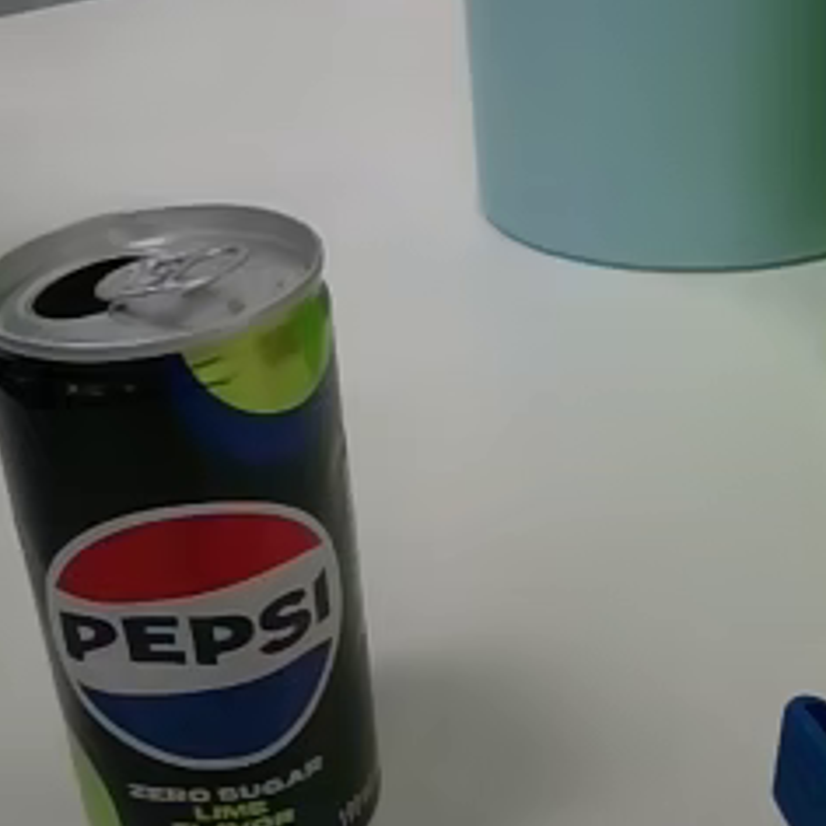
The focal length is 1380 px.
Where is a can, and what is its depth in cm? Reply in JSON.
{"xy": [173, 449], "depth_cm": 18.3}
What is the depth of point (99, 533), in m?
0.19
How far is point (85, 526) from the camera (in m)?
0.19
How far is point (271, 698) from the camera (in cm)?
20.4
